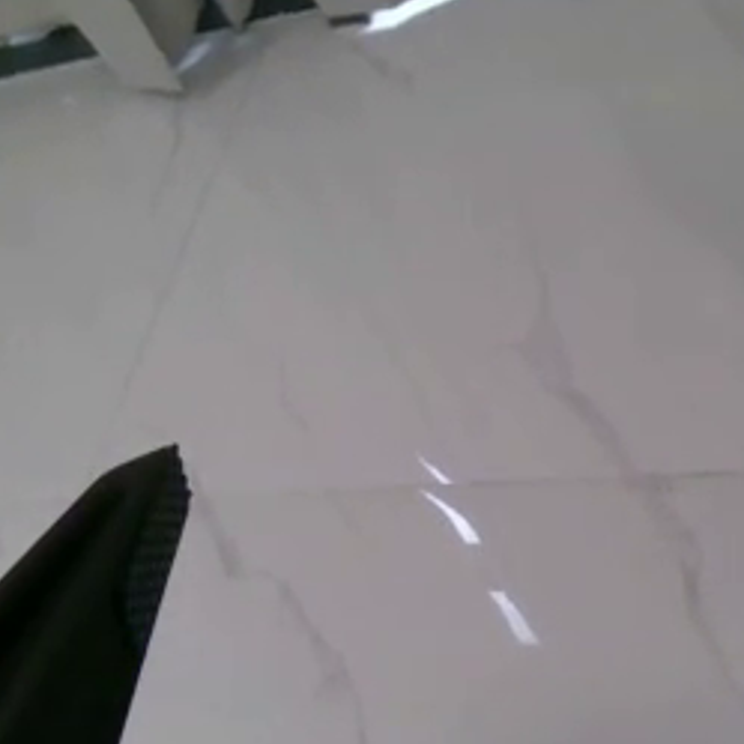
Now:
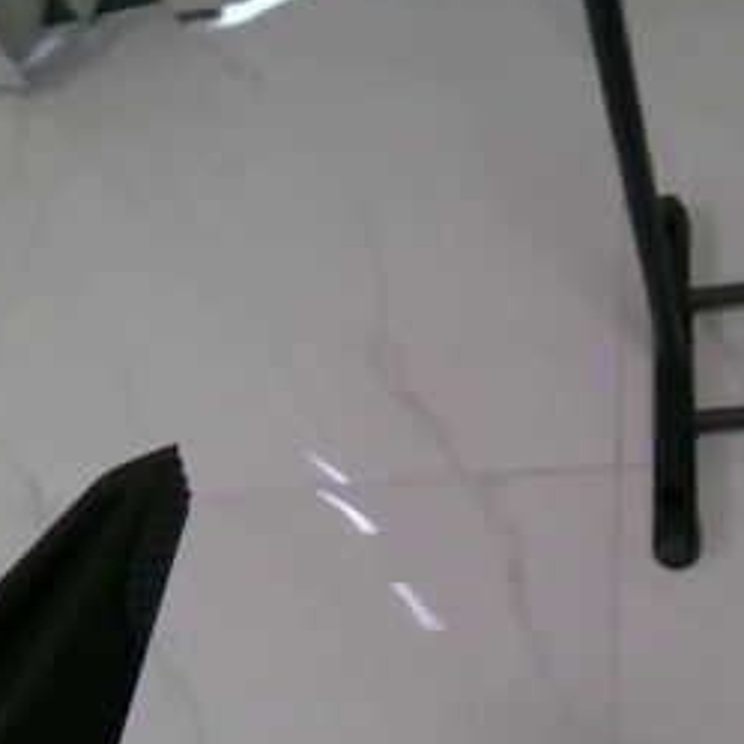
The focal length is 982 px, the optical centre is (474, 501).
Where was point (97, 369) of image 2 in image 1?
[253, 364]
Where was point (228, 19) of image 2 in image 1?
[378, 24]
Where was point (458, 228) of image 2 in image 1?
[621, 230]
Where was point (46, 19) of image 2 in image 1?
[200, 25]
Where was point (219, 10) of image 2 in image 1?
[369, 16]
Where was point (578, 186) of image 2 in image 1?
out of view
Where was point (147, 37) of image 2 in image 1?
[298, 42]
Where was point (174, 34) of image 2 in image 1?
[325, 39]
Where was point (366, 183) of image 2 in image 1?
[523, 185]
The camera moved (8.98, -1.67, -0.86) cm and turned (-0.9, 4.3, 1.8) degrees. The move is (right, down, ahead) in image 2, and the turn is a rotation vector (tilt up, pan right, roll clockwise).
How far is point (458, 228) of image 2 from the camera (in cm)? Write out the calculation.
In image 1: (621, 230)
Lens distortion: small
With the camera's turn undone = (621, 230) rotated by (0.9, -4.3, -1.8) degrees = (538, 212)
Shift in x = 538 - 458 = 80 px
Pixels from centre = 538 - 474 = 64 px
Depth = (focal length · move right - pixels from centre · move ahead) / shift = (982 · 8.98 - 64 · (-0.86)) / 80 = (8818.36 - (-55.04)) / 80 = 8873.4 / 80 = 110.9 cm
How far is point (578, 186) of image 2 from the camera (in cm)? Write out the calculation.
In image 1: out of view, so can't triangulate
Depth by eye ≈ 108.5 cm
